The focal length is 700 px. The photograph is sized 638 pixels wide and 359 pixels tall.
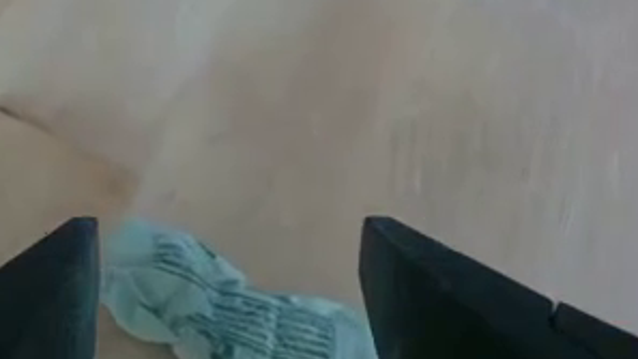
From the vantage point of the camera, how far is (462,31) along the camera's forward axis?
0.173m

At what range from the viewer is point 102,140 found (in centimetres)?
13.2

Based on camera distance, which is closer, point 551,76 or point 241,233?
point 241,233

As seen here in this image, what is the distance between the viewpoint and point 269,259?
0.133 meters

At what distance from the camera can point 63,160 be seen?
128mm

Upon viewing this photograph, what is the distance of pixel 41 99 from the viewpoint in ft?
0.432

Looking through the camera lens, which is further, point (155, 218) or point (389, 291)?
point (155, 218)

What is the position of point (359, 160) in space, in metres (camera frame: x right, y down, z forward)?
(0.008, -0.004, 0.148)

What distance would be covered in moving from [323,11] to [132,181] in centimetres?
6.3

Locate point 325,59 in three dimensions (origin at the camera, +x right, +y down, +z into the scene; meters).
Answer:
(0.001, -0.027, 0.157)

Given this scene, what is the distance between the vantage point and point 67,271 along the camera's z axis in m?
0.082

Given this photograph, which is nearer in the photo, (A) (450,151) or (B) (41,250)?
(B) (41,250)

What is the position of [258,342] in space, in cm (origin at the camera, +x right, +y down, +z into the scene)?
(-1.0, 2.7, 11.8)

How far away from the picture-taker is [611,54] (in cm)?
18.4

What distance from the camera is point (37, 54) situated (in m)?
0.136

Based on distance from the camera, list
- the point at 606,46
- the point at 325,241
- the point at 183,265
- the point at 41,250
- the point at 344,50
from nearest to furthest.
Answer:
the point at 41,250 < the point at 183,265 < the point at 325,241 < the point at 344,50 < the point at 606,46

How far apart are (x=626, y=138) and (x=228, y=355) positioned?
10.7cm

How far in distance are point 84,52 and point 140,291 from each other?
0.055m

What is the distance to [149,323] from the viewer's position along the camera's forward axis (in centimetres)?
11.4

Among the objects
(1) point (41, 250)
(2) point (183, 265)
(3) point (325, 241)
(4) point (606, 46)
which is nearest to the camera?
(1) point (41, 250)

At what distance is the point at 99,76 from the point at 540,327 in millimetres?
97

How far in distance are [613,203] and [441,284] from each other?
8.9 cm

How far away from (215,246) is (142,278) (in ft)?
0.063
